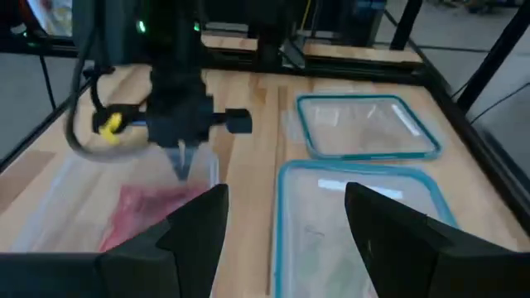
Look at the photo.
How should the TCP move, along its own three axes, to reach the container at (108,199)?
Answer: The fingertips will meet the container at (108,199) after a gripper-frame move of 217 millimetres left, 131 millimetres down and 212 millimetres forward.
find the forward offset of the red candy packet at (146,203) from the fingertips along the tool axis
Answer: The red candy packet at (146,203) is 209 millimetres ahead.
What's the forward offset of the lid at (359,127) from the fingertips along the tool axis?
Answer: Roughly 378 millimetres ahead of the tips.
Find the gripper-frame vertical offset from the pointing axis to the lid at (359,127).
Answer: The up/down offset of the lid at (359,127) from the tool axis, in the end effector's frame, is 78 millimetres down.
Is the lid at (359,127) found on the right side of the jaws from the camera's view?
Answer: yep
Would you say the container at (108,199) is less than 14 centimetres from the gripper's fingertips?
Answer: nope
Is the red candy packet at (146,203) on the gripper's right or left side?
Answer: Easy: left.
